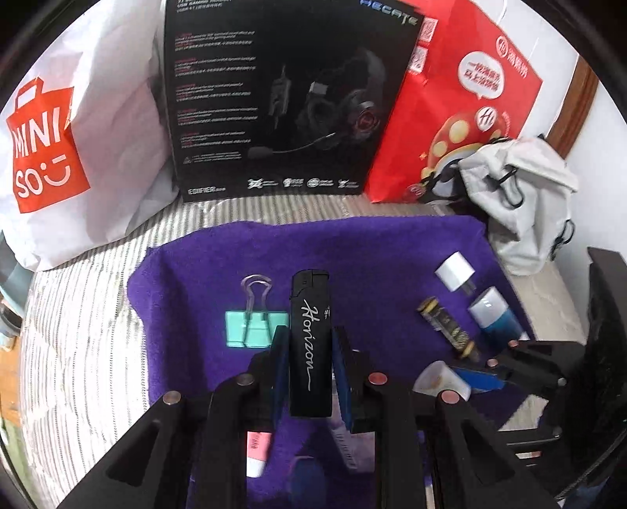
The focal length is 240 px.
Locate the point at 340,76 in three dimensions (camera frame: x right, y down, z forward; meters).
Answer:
(0.026, -0.167, 0.154)

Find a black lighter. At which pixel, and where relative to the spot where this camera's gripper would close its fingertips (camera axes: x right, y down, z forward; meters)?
(310,345), offset (0.000, 0.002, -0.015)

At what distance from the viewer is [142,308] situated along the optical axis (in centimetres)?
13.6

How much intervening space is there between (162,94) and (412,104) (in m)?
0.223

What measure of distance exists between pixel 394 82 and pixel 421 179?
0.394ft

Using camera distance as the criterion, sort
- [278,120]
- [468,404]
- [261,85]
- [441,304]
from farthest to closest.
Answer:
[441,304]
[278,120]
[261,85]
[468,404]

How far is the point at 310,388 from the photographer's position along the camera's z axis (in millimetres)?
106

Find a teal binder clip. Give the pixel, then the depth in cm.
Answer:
(252, 327), 15.5 cm

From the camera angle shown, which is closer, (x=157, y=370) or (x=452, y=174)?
(x=157, y=370)

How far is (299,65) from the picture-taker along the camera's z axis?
141 millimetres

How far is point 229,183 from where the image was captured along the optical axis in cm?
22.8

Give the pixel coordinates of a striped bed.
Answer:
(86, 333)

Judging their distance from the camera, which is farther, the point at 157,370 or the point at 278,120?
the point at 278,120

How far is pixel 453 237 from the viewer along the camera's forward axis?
9.42 inches

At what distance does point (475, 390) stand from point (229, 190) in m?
0.294

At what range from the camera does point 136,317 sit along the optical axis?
0.523 ft

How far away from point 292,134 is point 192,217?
13.0 cm

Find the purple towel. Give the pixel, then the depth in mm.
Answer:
[372,250], 218 mm

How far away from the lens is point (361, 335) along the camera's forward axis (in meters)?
0.180

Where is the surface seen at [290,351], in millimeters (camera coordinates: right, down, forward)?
(-9, 40, 114)

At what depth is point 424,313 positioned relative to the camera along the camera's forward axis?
19.1 cm
